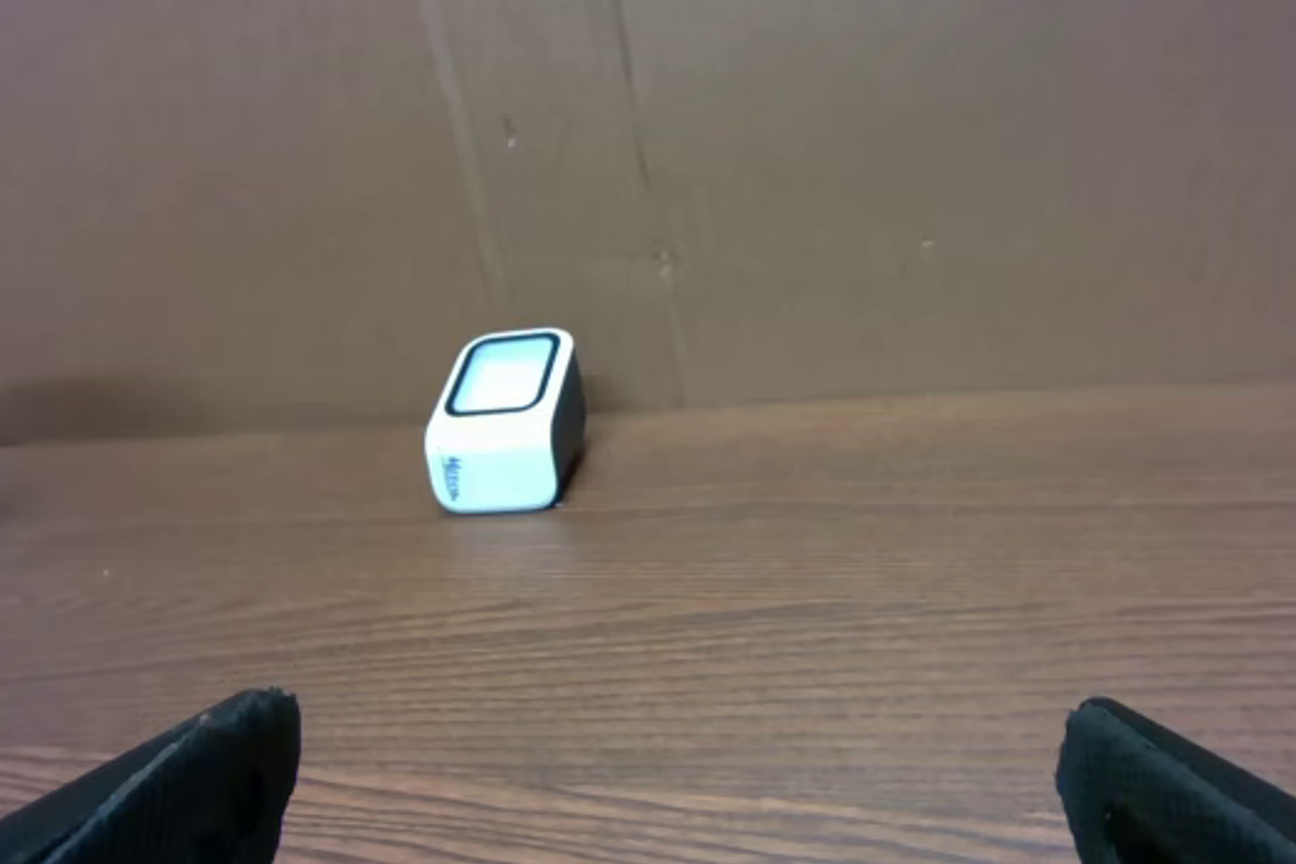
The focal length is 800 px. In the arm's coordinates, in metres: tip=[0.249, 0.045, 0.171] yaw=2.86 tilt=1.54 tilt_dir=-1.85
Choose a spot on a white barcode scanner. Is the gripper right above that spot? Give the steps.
White barcode scanner: at (504, 433)
Going straight down, the gripper lands: below the picture
Gap right in the picture ≈ -0.137 m
Gap up in the picture ≈ 0.392 m
Picture right, in the arm's axes = (cos(yaw), sin(yaw)) = (cos(2.86), sin(2.86)) = (-0.961, 0.278)
Picture up, in the arm's axes = (-sin(yaw), cos(yaw)) = (-0.278, -0.961)
Move = gap right * picture right + gap up * picture up = -0.137 * (-0.961, 0.278) + 0.392 * (-0.278, -0.961) = (0.023, -0.415) m
Goal = tip + move = (0.249, 0.045) + (0.023, -0.415) = (0.272, -0.370) m
Length of the move = sqrt(0.023^2 + (-0.415)^2) = 0.416 m
Lined up (within 0.02 m)? 0.416 >= 0.02, so no
